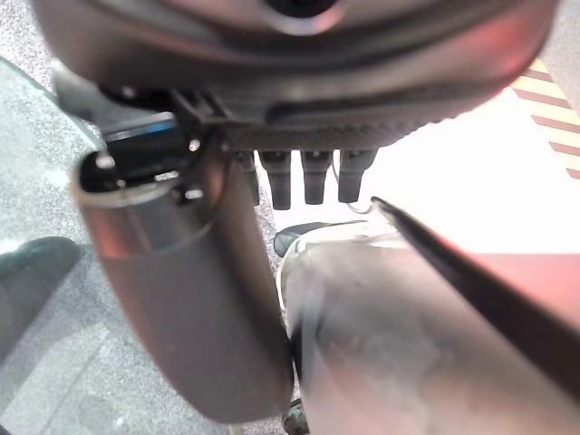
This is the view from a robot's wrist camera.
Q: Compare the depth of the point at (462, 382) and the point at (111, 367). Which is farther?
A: point at (111, 367)
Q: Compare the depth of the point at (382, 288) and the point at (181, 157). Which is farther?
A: point at (382, 288)
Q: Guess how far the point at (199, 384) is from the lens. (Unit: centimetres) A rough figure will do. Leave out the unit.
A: 9
